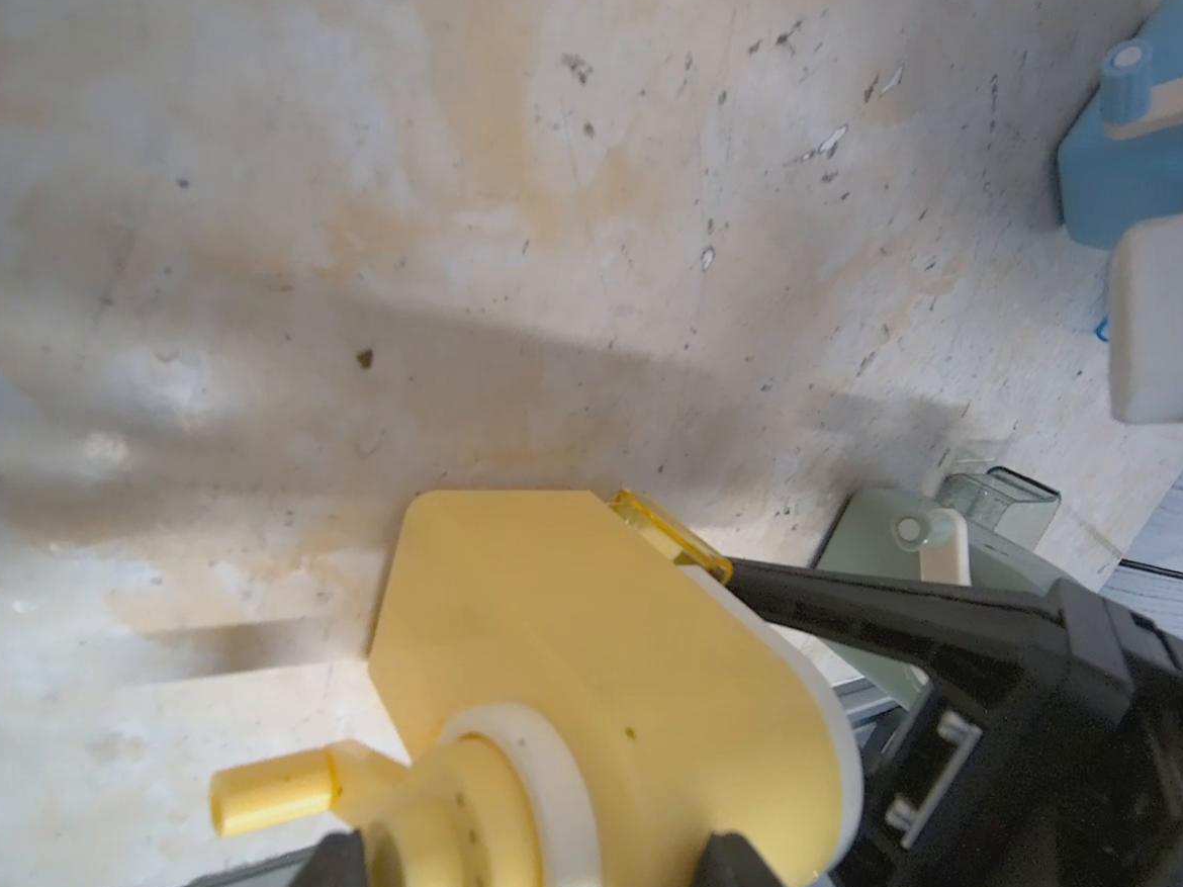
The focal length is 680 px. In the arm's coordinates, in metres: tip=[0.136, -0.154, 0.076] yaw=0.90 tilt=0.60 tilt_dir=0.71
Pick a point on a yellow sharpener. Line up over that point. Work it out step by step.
Yellow sharpener: pixel (569, 645)
Going straight down, the gripper lands at: (502, 836)
Error right in the image ≈ 0.021 m
Error up in the image ≈ 0.013 m
Image right, in the arm's axes = (cos(yaw), sin(yaw)) = (cos(0.90), sin(0.90)) = (0.622, 0.783)
Image up, in the arm's axes = (-sin(yaw), cos(yaw)) = (-0.783, 0.622)
Move = error right * image right + error up * image up = 0.021 * (0.622, 0.783) + 0.013 * (-0.783, 0.622) = (0.003, 0.025) m
New position = tip + move = (0.136, -0.154) + (0.003, 0.025) = (0.139, -0.129) m
Length of the move = sqrt(0.003^2 + 0.025^2) = 0.025 m
Already lined up (within 0.02 m)? 0.025 >= 0.02, so no
